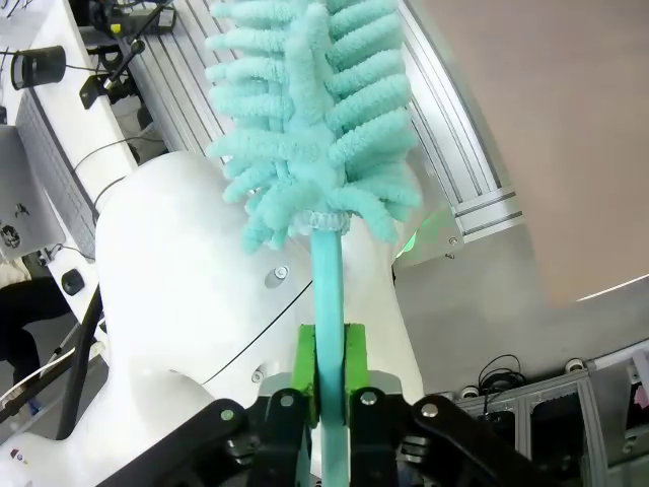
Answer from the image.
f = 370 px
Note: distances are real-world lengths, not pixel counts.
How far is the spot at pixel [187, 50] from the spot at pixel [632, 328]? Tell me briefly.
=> It comes to 162.2 cm.
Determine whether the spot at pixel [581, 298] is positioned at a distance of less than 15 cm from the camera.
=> No
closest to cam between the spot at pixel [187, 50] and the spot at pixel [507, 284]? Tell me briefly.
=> The spot at pixel [187, 50] is closer.
